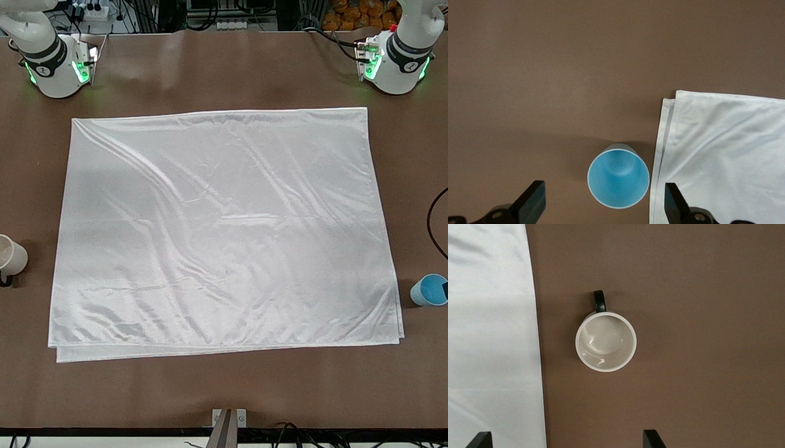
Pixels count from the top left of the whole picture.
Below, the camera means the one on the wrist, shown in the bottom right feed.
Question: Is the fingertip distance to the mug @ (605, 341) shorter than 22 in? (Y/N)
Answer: Y

